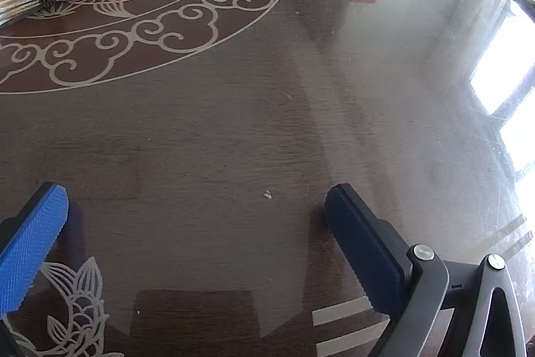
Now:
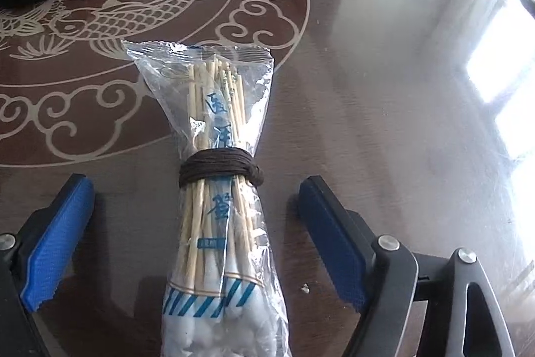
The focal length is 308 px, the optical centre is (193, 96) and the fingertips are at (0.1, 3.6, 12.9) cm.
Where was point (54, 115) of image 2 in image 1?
[59, 55]
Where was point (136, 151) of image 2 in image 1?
[125, 78]
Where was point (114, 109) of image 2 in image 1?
[109, 50]
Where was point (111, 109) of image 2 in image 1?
[107, 50]
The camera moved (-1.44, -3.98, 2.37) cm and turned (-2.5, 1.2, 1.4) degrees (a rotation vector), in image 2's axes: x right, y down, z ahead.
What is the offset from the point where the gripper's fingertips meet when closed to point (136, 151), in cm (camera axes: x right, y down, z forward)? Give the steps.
In image 1: (125, 78)
Lens distortion: small
Without the rotation = (125, 78) rotated by (2.5, -1.2, -1.4) degrees = (117, 66)
Disparity in y = 66 - 151 = -85 px
Pixels from centre = 66 - 96 = -30 px
Depth = (focal length * move down - pixels from centre * move ahead) / disparity = (308 * (-3.98) - (-30) * 2.37) / (-85) = (-1225.84 - (-71.1)) / (-85) = -1154.74 / (-85) = 13.6 cm
Right of the camera = (x - centre x) * depth / focal length = (136 - 193) * 13.6 / 308 = -2.5 cm
Down from the camera = (y - centre y) * depth / focal length = (151 - 96) * 13.6 / 308 = 2.4 cm
From the fingertips = (right, down, depth) - fingertips = (-2.5, 2.4, 13.6) - (0.1, 3.6, 12.9) = (-2.6, -1.2, 0.7) cm
Between the fingers? maybe
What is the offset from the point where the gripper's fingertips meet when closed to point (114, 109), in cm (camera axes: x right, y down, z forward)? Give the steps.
In image 1: (109, 50)
Lens distortion: small
Without the rotation = (109, 50) rotated by (2.5, -1.2, -1.4) degrees = (100, 38)
Disparity in y = 38 - 109 = -71 px
Pixels from centre = 38 - 96 = -58 px
Depth = (focal length * move down - pixels from centre * move ahead) / disparity = (308 * (-3.98) - (-58) * 2.37) / (-71) = (-1225.84 - (-137.46)) / (-71) = -1088.38 / (-71) = 15.3 cm
Right of the camera: about -4.1 cm
Down from the camera: about 0.7 cm
From the fingertips = (right, down, depth) - fingertips = (-4.1, 0.7, 15.3) - (0.1, 3.6, 12.9) = (-4.2, -2.9, 2.4) cm
Between the fingers? no
